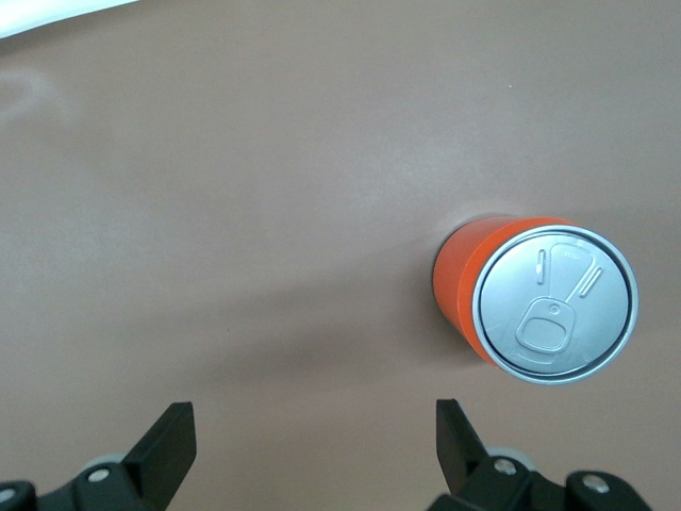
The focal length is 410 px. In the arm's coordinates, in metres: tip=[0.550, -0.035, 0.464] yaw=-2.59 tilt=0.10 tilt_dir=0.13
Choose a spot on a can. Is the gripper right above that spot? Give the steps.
Can: pixel (537, 292)
Where the gripper would land: (360, 273)
Error right in the image ~ 0.188 m
Error up in the image ~ 0.002 m
Image right, in the arm's axes = (cos(yaw), sin(yaw)) = (cos(-2.59), sin(-2.59)) = (-0.852, -0.524)
Image up, in the arm's axes = (-sin(yaw), cos(yaw)) = (0.524, -0.852)
Move = error right * image right + error up * image up = 0.188 * (-0.852, -0.524) + 0.002 * (0.524, -0.852) = (-0.159, -0.100) m
Goal = tip + move = (0.550, -0.035) + (-0.159, -0.100) = (0.391, -0.135) m
Length of the move = sqrt((-0.159)**2 + (-0.100)**2) = 0.188 m
Lined up (within 0.02 m)? 0.188 >= 0.02, so no
